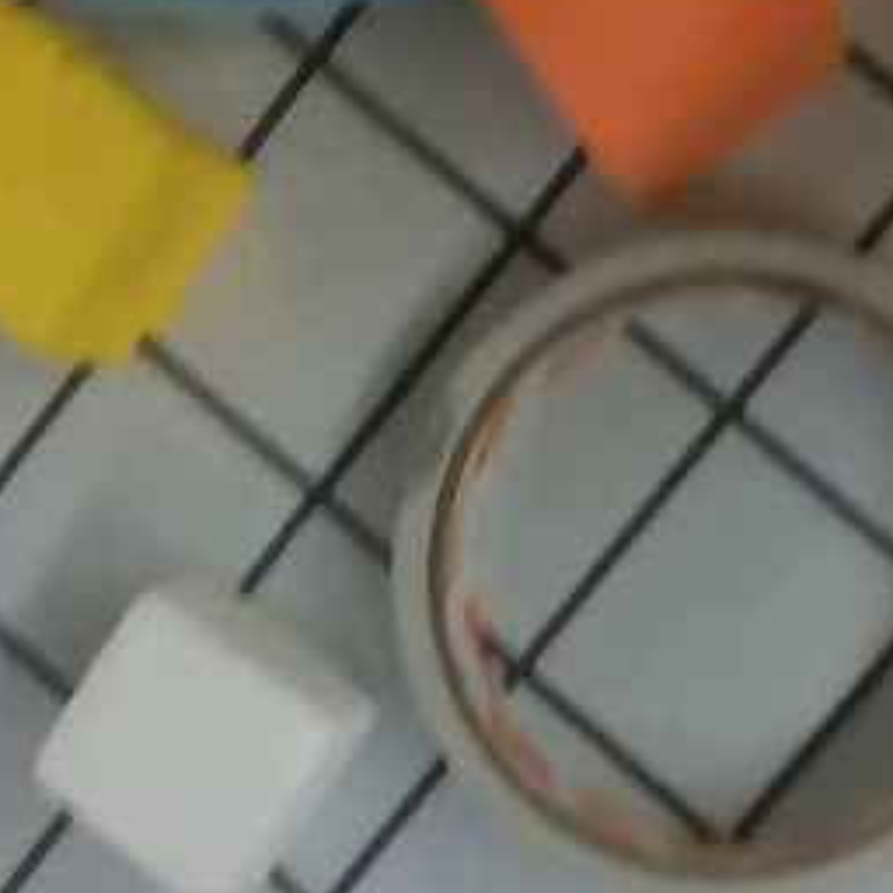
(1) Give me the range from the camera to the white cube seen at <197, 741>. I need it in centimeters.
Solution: 29.9 cm
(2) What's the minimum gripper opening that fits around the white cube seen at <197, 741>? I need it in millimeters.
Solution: 39 mm
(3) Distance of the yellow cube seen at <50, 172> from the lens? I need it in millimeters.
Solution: 291 mm
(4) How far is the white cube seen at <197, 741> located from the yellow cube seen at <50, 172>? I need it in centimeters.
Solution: 8.1 cm
